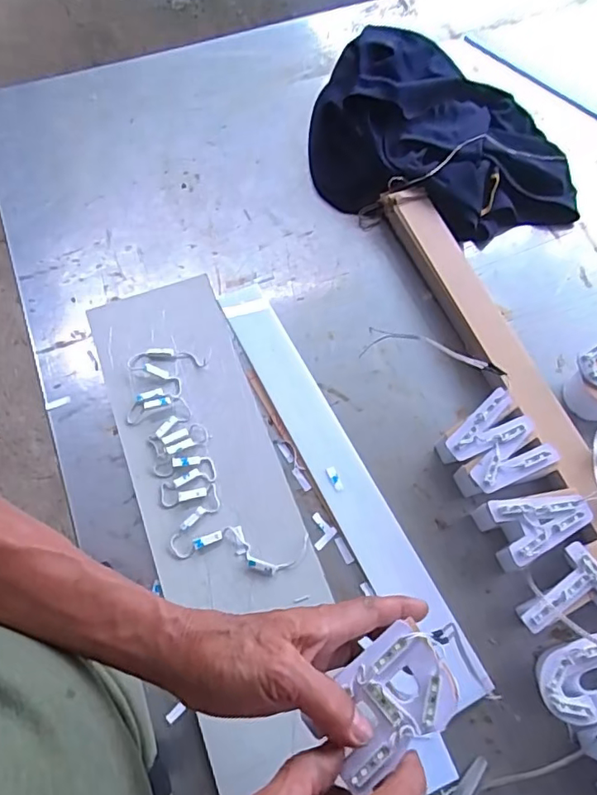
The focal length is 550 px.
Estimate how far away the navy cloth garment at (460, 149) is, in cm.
69.5
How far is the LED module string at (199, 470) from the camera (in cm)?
52.9
